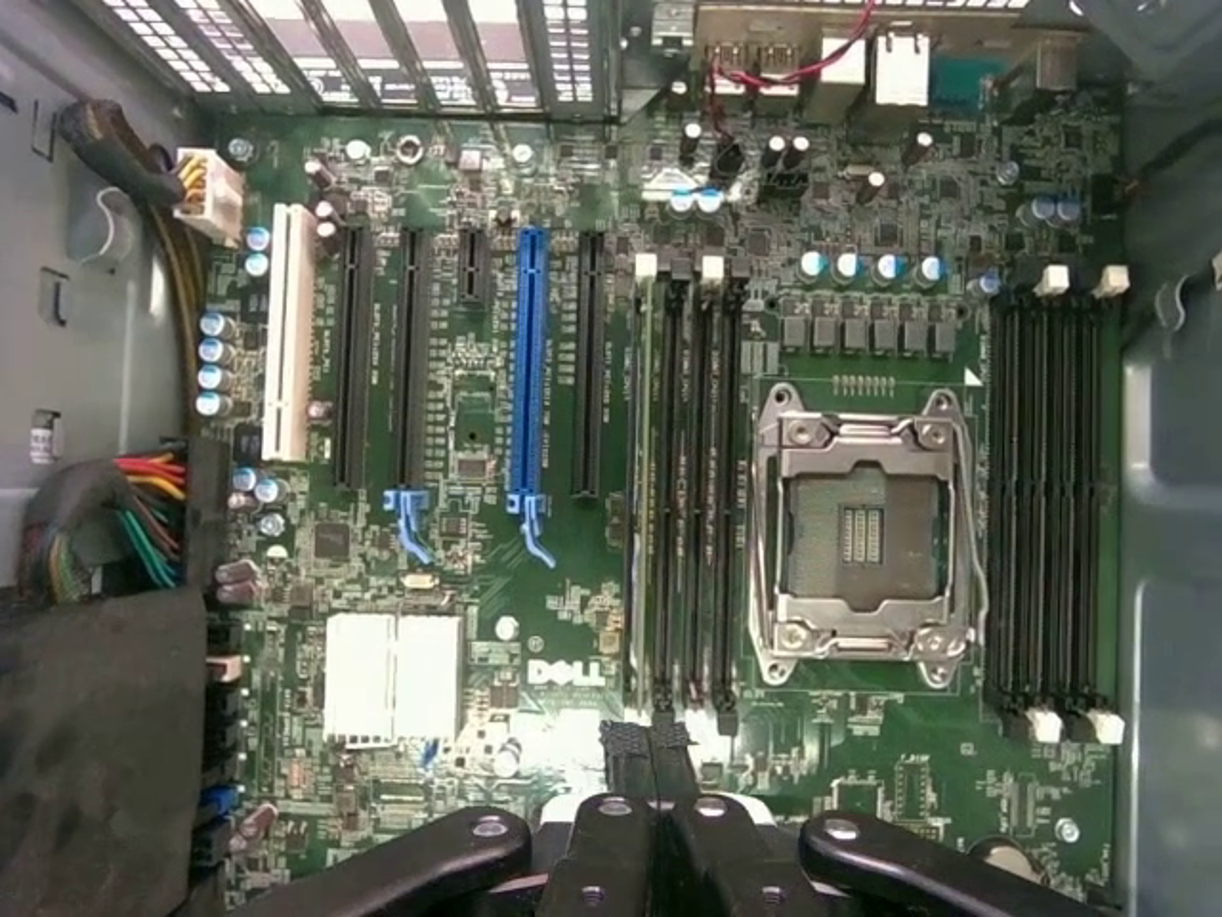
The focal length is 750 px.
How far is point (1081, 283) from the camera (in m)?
0.249
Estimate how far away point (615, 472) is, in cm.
26.4
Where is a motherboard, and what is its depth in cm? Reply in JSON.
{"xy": [652, 419], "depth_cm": 26.3}
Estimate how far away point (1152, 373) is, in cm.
25.5
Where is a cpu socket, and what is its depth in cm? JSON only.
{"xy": [867, 572], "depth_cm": 26.0}
